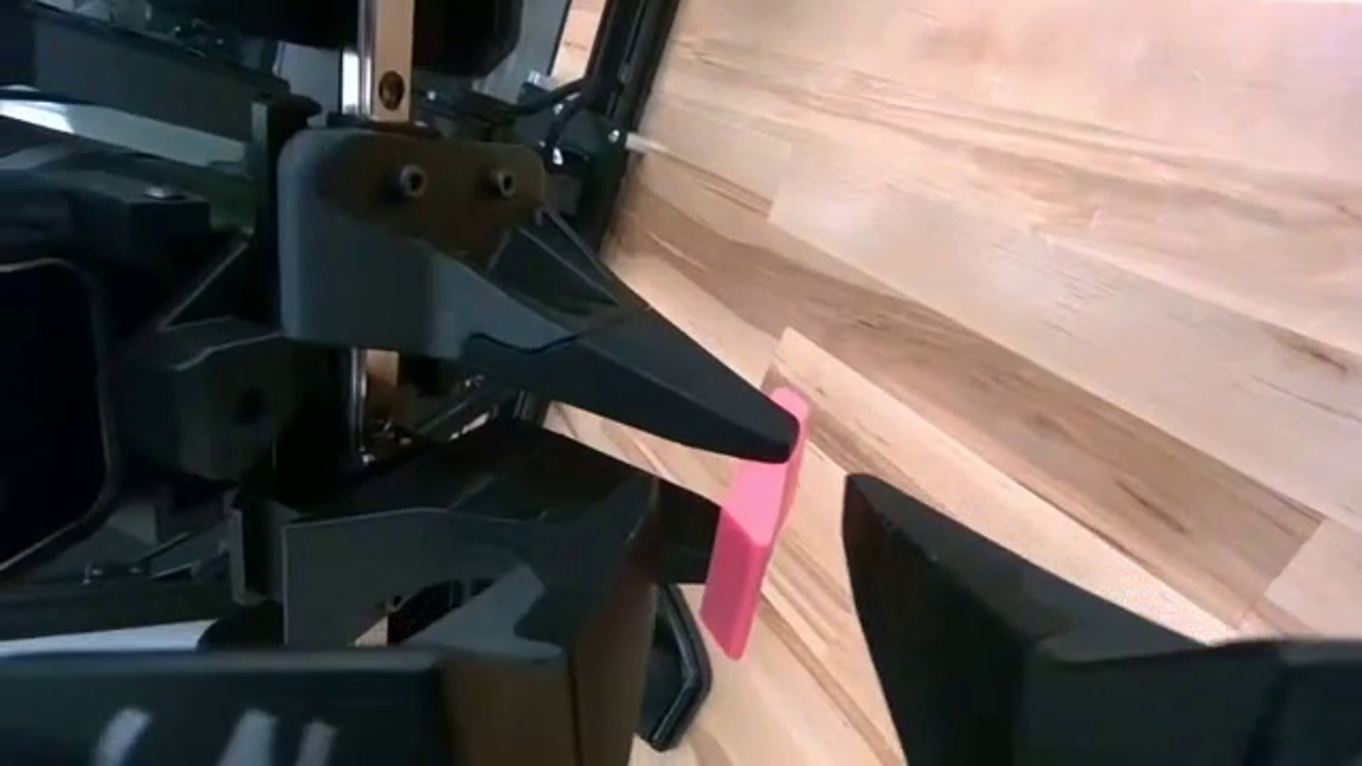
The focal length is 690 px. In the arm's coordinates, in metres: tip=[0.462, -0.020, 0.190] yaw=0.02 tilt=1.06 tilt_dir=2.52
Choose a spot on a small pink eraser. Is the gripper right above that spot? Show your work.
Small pink eraser: pixel (758, 501)
Where the gripper would land: (1212, 506)
Error right in the image ≈ -0.008 m
Error up in the image ≈ -0.001 m
Image right, in the arm's axes = (cos(yaw), sin(yaw)) = (cos(0.02), sin(0.02)) = (1.000, 0.020)
Image up, in the arm's axes = (-sin(yaw), cos(yaw)) = (-0.020, 1.000)
Move = error right × image right + error up × image up = -0.008 × (1.000, 0.020) + (-0.001) × (-0.020, 1.000) = (-0.008, -0.001) m
New position = tip + move = (0.462, -0.020) + (-0.008, -0.001) = (0.454, -0.021) m
Length of the move = √((-0.008)² + (-0.001)²) = 0.008 m
Lined up (within 0.02 m)? 0.008 < 0.02, so yes
